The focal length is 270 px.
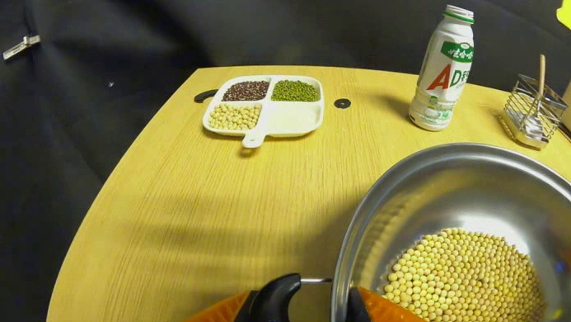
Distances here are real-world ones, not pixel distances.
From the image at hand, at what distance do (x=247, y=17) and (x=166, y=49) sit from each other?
19.5cm

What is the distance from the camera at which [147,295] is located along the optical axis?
17.4cm

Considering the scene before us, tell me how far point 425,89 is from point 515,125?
0.653ft

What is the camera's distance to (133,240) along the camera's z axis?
0.710 feet

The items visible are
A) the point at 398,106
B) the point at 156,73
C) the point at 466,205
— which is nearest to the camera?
the point at 466,205

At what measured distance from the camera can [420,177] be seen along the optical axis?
0.610 feet

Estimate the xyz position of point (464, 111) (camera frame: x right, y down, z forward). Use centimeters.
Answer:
(31.3, -10.4, 38.2)

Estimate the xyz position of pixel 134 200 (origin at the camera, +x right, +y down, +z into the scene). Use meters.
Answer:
(-0.167, 0.047, 0.254)

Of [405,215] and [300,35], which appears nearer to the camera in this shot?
[405,215]

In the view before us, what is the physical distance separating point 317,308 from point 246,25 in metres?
0.560

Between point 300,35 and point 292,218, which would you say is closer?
point 292,218

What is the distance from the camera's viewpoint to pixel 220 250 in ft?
0.695

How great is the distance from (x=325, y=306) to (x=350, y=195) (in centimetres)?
12.7

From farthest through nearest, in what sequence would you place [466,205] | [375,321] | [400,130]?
[400,130], [466,205], [375,321]

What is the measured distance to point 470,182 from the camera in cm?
19.9

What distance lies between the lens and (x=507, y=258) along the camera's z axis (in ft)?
0.562

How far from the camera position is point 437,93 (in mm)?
297

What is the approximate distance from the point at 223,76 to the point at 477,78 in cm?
63.4

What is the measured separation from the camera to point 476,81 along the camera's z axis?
1.780 feet

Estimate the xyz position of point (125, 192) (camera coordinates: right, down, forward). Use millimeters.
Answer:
(-185, 39, 263)

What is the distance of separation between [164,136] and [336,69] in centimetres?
36.4

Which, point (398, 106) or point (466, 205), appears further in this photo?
point (398, 106)

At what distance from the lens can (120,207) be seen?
0.246 metres
